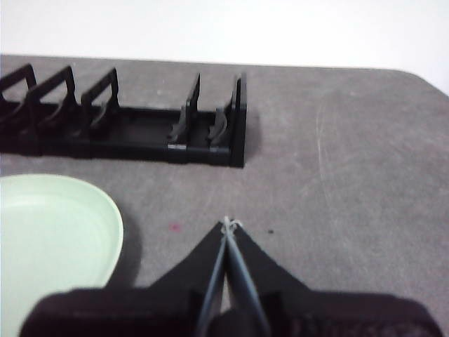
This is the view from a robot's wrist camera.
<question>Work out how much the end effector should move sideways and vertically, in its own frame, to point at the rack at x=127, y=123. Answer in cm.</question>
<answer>14.8 cm left and 3.4 cm down</answer>
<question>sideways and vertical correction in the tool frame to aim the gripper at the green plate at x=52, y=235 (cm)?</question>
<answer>15.5 cm left and 8.4 cm down</answer>
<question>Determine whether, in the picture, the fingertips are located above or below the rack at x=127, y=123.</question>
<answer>below</answer>
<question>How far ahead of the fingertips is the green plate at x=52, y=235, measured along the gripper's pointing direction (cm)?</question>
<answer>approx. 12.4 cm</answer>
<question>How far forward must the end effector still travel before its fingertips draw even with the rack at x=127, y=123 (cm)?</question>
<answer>approx. 33.7 cm</answer>
